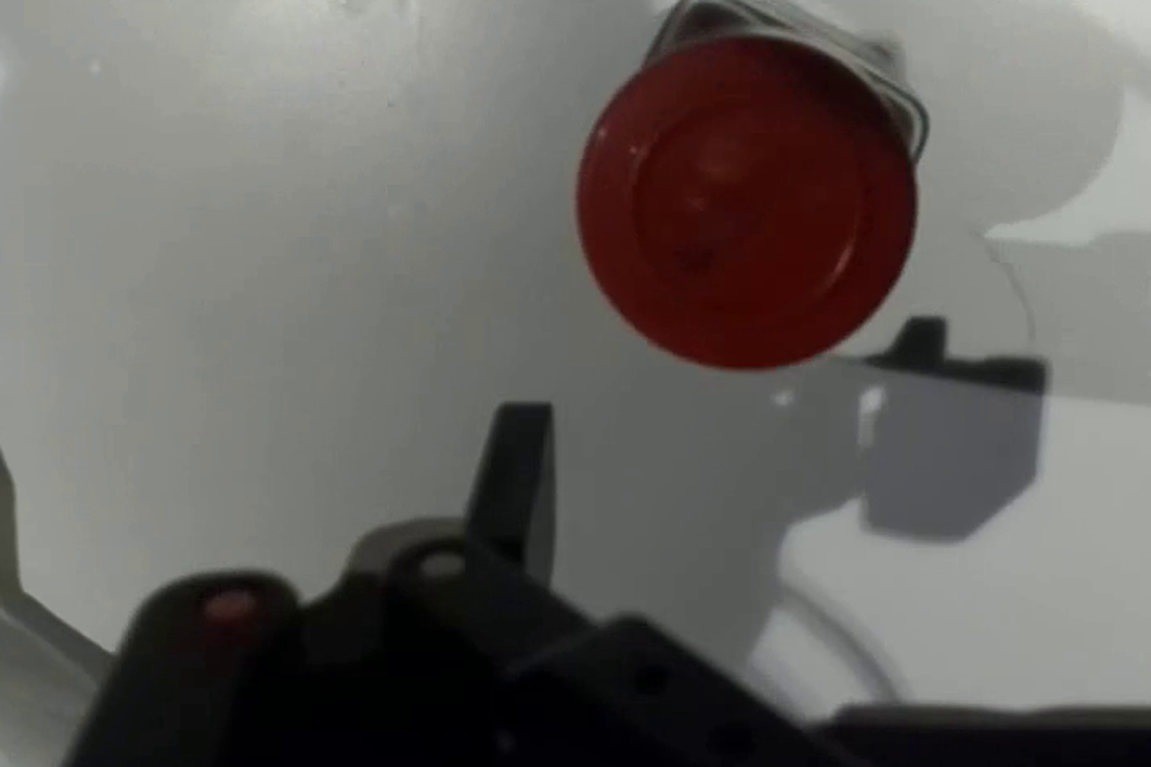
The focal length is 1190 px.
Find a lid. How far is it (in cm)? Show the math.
Location: (744, 188)
Endpoints: (628, 85), (863, 320)
Apparent span = sqrt((863 - 628)**2 + (320 - 85)**2) = 332 px
True span ~ 4.3 cm
Distance = focal length * true span / apparent span = 1190 * 4.3 / 332 = 15.4 cm
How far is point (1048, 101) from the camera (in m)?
0.246
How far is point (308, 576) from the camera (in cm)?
30.0
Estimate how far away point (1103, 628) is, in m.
0.279
